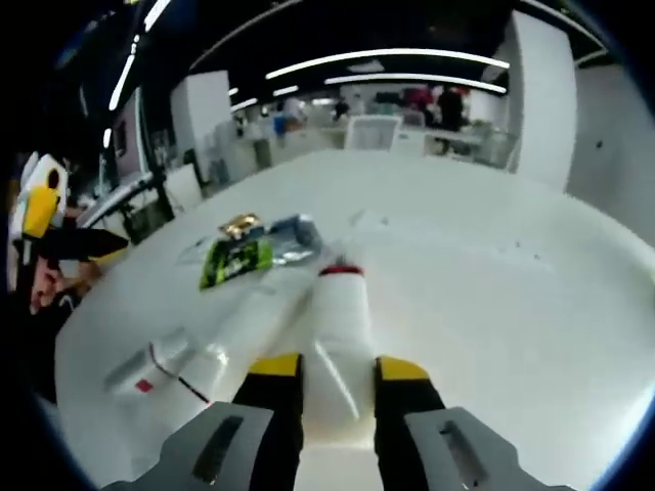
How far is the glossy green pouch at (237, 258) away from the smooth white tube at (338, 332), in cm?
approx 19.2 centimetres

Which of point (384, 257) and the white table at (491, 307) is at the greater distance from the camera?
That would be point (384, 257).

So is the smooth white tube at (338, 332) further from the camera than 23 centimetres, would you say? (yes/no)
no

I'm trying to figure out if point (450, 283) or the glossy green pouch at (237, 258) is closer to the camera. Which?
It's point (450, 283).

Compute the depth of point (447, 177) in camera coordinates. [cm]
It's about 48.4 centimetres away.

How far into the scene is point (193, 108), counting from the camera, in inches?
Around 92.1 inches.

